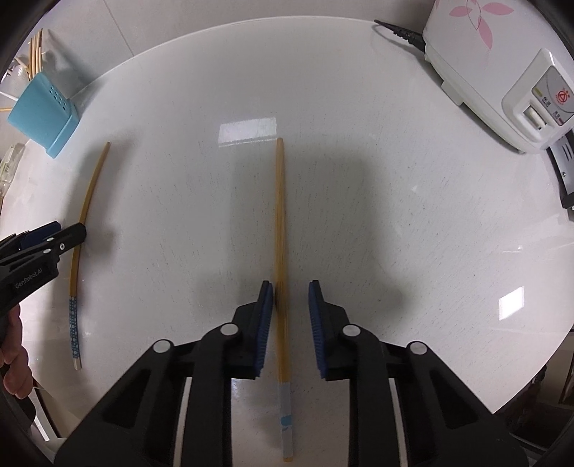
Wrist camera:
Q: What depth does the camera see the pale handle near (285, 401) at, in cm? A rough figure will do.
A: 11 cm.
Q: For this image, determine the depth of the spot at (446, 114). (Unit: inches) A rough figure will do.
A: 7 in.
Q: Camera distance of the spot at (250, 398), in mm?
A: 114 mm.
